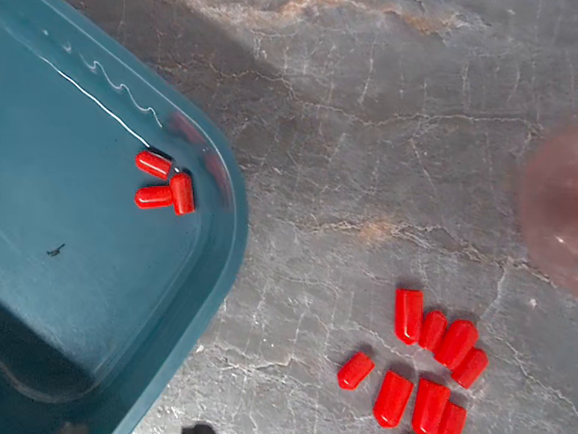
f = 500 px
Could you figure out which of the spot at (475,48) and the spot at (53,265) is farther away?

spot at (475,48)

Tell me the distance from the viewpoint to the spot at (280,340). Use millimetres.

264

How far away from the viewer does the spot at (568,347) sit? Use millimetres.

293

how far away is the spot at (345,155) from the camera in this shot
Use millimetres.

272

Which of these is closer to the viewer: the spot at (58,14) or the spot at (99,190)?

spot at (58,14)

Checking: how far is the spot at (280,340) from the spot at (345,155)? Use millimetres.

92

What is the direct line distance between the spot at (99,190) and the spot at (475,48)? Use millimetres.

200

